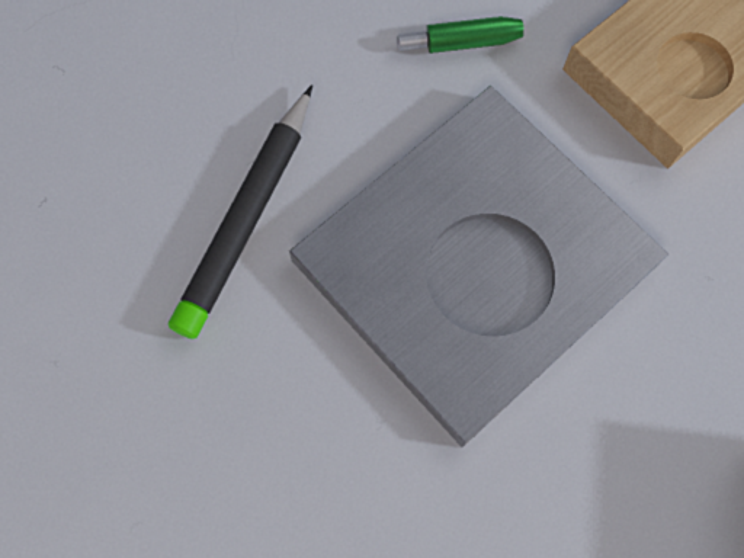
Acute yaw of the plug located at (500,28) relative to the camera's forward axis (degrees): 83 degrees
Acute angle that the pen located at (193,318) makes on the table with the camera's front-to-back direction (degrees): 24 degrees
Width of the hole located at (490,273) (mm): 40 millimeters
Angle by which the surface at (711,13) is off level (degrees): 0 degrees
